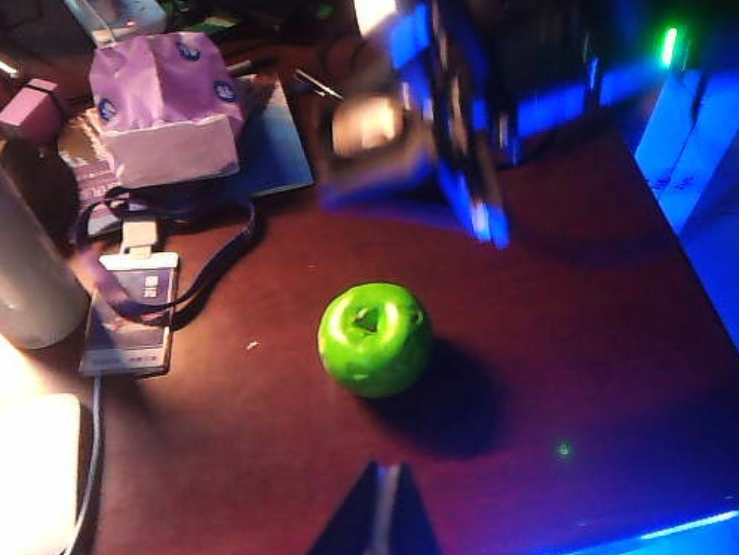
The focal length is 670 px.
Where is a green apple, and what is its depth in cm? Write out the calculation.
Position in the image: (374, 336)
Edges: (374, 282), (374, 396)
Size in pixels = 396 - 282 = 114 px
Actual size ≈ 8.0 cm
Depth = focal length * actual size / size in pixels = 670 * 8.0 / 114 = 47.0 cm
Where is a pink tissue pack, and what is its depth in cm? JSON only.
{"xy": [166, 98], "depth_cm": 55.3}
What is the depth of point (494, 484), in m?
0.47
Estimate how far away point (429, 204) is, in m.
0.35
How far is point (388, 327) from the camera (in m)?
0.47
